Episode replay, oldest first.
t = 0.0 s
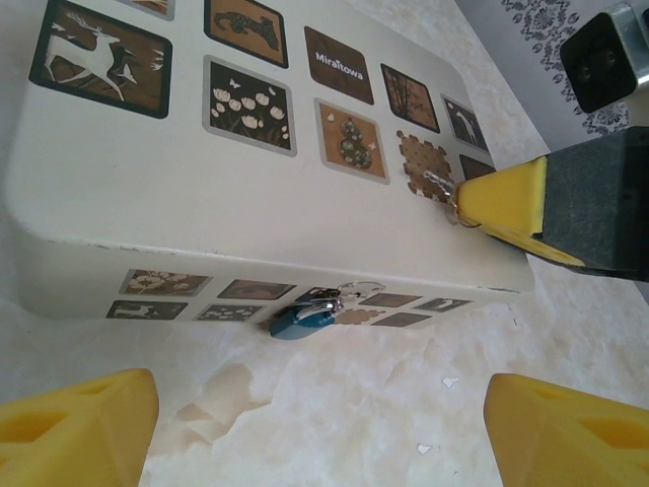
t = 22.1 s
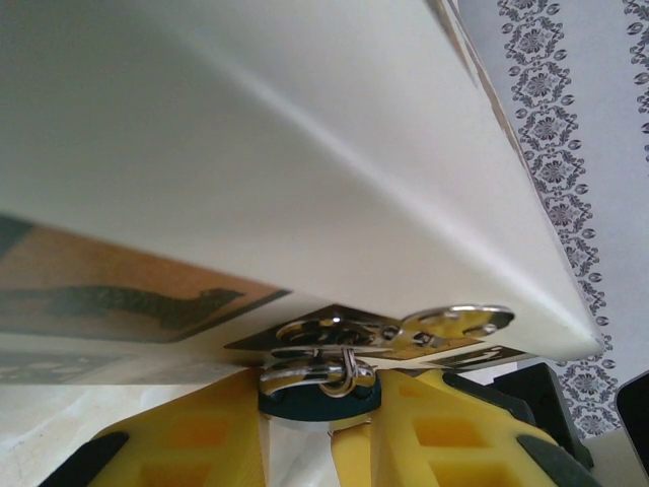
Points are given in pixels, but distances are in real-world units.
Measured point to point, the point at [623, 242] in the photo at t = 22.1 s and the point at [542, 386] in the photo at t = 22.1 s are 460 mm apart.
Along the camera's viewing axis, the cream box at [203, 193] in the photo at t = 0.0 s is 130 mm out.
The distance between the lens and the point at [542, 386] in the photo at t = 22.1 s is 159 mm.
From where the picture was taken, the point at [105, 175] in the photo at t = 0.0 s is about 114 mm away.
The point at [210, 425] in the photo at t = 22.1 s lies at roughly 70 mm from the camera.
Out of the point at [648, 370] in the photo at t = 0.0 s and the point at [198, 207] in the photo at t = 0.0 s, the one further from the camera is the point at [648, 370] in the photo at t = 0.0 s.
